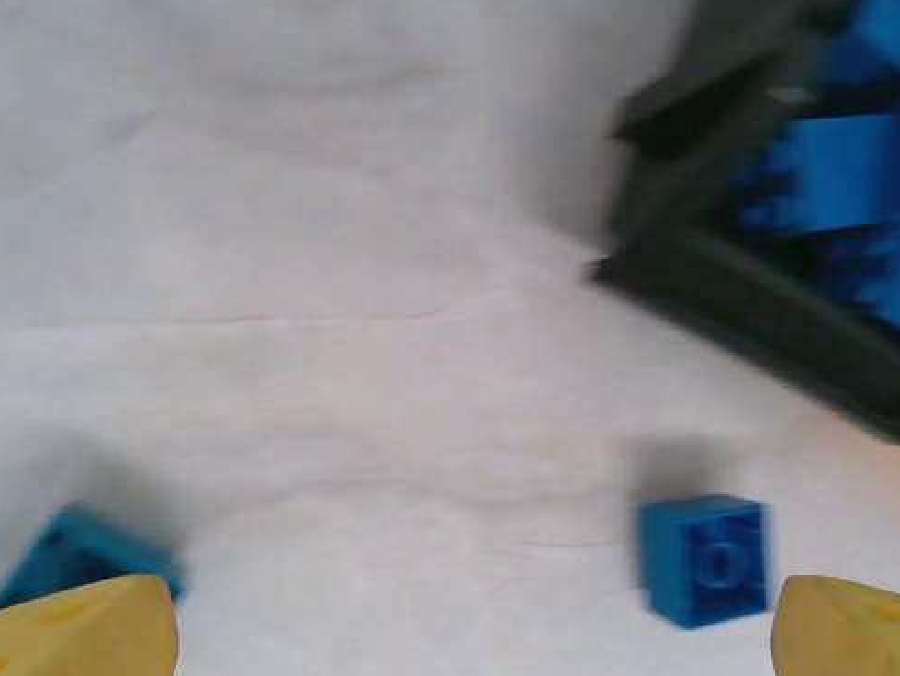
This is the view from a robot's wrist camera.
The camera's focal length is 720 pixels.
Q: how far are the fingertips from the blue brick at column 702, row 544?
0.134 m
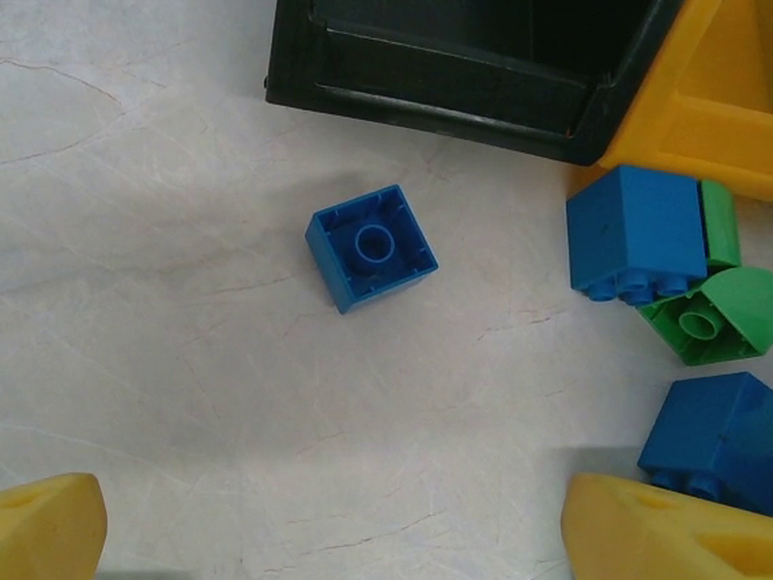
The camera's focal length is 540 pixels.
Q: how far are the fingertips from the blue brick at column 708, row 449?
0.151 m
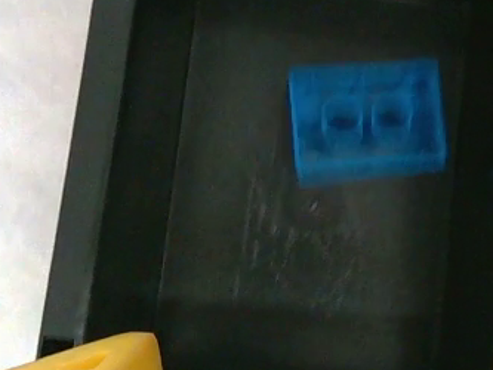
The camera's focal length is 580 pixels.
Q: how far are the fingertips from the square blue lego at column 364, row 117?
0.113 m
